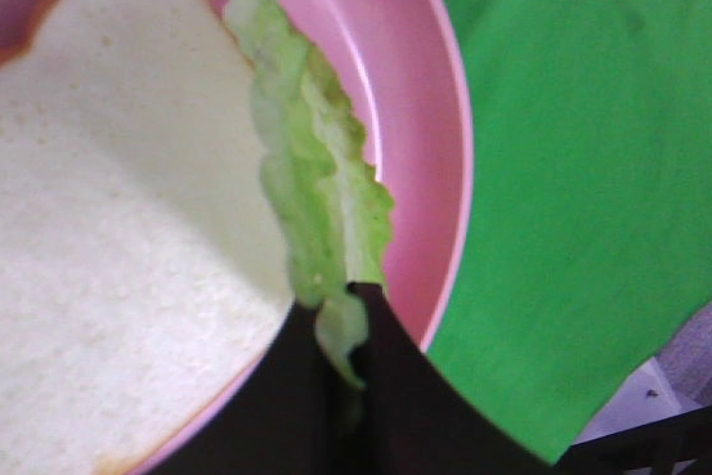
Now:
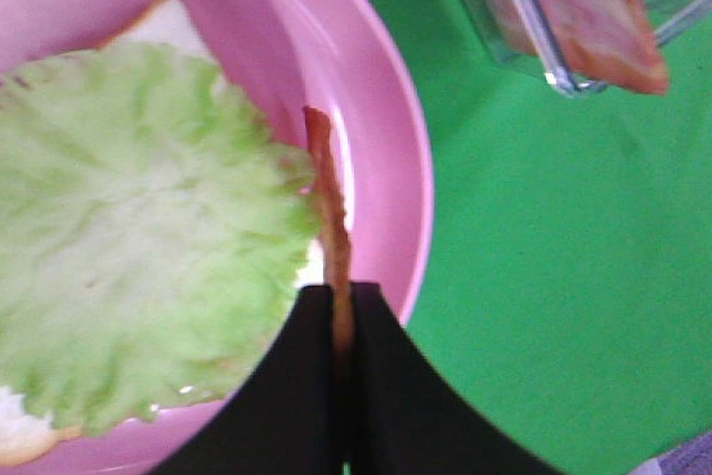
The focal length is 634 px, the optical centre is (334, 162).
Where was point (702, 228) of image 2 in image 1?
[705, 100]
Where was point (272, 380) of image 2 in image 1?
on the gripper
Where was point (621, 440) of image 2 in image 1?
[647, 325]
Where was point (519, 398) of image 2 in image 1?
[553, 306]
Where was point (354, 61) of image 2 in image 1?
out of view
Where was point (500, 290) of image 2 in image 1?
[525, 201]
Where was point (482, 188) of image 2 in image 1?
[498, 96]
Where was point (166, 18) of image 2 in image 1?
out of view
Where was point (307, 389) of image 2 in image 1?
on the gripper
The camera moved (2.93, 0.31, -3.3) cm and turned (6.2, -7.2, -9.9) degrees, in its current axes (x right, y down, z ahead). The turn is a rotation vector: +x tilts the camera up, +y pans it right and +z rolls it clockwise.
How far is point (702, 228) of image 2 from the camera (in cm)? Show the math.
Same point in image 1: (705, 100)
Lens distortion: small
With the camera's turn undone = (705, 100) rotated by (-6.2, 7.2, 9.9) degrees = (821, 244)
Disparity in x = 821 - 702 = 119 px
Pixels from centre = 821 - 334 = 487 px
Depth = (focal length · move right - pixels from centre · move ahead) / disparity = (634 · 2.93 - 487 · (-3.3)) / 119 = (1857.62 - (-1607.1)) / 119 = 3464.72 / 119 = 29.1 cm
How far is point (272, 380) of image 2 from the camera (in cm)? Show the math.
Same point in image 1: it moves with the camera, so can't triangulate
Depth ≈ 8.4 cm
